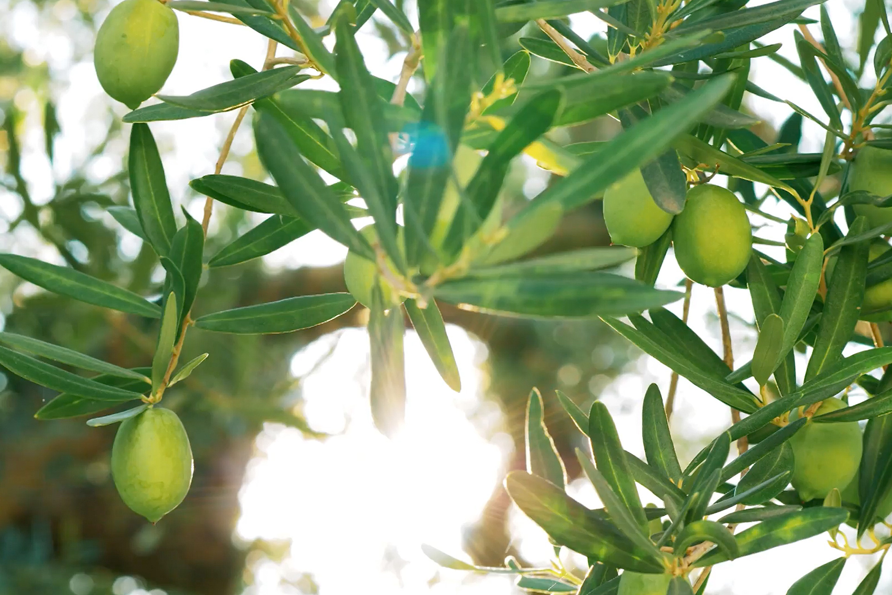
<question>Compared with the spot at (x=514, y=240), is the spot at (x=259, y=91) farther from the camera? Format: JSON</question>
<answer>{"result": true}</answer>
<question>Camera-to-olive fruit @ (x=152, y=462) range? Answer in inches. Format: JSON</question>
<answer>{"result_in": 11.3}</answer>
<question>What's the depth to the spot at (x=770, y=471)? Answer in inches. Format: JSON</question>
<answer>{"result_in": 11.1}</answer>
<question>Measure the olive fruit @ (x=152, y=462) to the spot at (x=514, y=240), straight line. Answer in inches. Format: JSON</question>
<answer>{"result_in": 4.9}</answer>
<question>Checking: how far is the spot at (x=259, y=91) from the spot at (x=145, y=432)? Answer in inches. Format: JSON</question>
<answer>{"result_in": 3.2}</answer>
